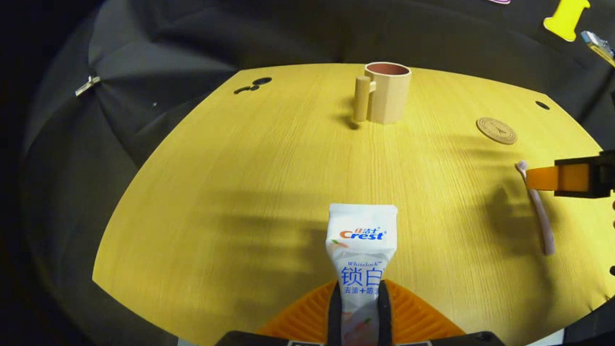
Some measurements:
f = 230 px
> Which is farther away in this picture, the white toothpaste tube located at [362, 256] or the yellow wooden desktop located at [249, 170]?
The more distant is the yellow wooden desktop.
> The tan cup located at [387, 92] — depth? No need to be exact.
Estimated at 12 inches.
> depth of the round cork coaster located at [496, 131]
No need to be exact.
Looks like 12 inches.
> Report the point-to-point distance between the white toothpaste tube located at [362, 256] and the toothbrush located at [540, 209]. No need to be exact.
Somewhere around 11 inches.
> Report the depth difference of the surface at [191, 133] with respect to the toothbrush located at [540, 209]. No need to be exact.
9 inches farther.
